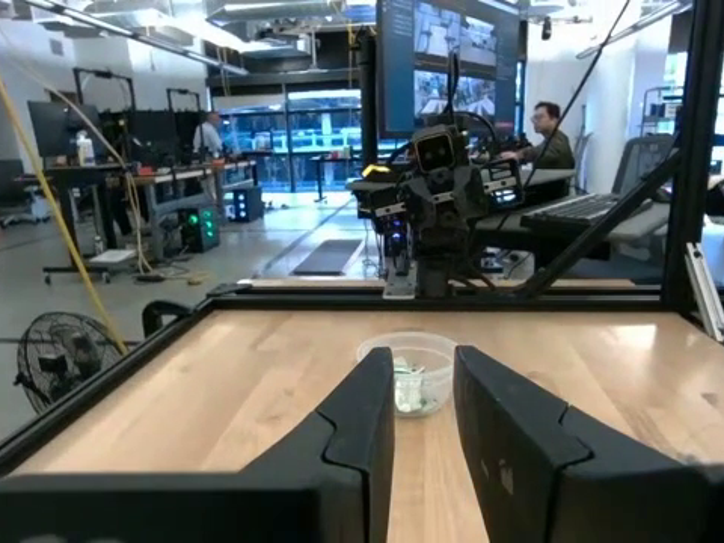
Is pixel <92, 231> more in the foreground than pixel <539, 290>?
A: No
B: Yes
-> A
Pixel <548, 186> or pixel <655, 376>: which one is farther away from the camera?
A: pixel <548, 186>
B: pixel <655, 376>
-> A
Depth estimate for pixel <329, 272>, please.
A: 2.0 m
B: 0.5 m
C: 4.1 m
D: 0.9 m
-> C
